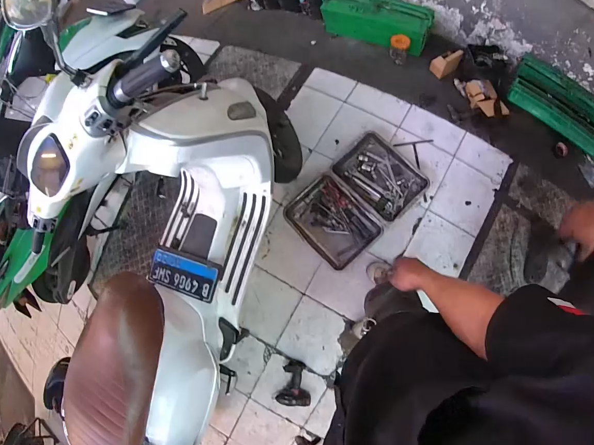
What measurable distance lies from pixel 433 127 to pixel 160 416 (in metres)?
1.616

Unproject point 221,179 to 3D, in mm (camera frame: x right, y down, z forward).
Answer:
(-236, -136, 961)

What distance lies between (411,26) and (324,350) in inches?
62.74

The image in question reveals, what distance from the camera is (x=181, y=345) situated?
2.946 feet

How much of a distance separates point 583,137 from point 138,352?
1891 millimetres

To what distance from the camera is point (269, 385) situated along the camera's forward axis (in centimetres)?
132.5

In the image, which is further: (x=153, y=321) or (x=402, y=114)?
(x=402, y=114)

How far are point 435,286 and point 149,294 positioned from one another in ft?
2.177

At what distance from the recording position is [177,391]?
0.845m

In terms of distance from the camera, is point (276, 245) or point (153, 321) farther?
point (276, 245)

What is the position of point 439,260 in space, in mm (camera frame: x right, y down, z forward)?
(604, 155, 1254)

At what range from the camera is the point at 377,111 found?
1432 millimetres

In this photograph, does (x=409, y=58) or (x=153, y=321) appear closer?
(x=153, y=321)

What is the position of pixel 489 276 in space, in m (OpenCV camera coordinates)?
(0.851, 0.226, 1.211)

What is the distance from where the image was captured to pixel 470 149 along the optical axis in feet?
4.315

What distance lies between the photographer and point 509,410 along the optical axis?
0.435 feet

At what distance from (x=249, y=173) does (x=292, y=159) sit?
41.7 cm

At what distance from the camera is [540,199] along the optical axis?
1.197 m

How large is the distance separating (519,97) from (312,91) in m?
1.026

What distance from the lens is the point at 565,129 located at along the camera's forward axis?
1.019m

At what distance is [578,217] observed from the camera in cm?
41.8
